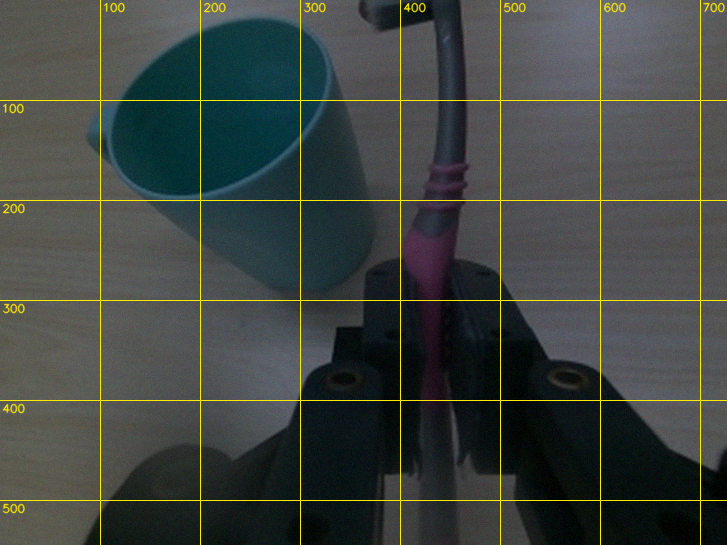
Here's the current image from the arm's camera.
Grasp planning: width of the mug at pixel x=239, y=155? 74 millimetres.
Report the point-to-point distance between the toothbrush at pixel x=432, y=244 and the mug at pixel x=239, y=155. 176 millimetres.
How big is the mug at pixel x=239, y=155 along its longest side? 122 millimetres.
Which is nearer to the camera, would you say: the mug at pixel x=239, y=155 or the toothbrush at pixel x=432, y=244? The toothbrush.
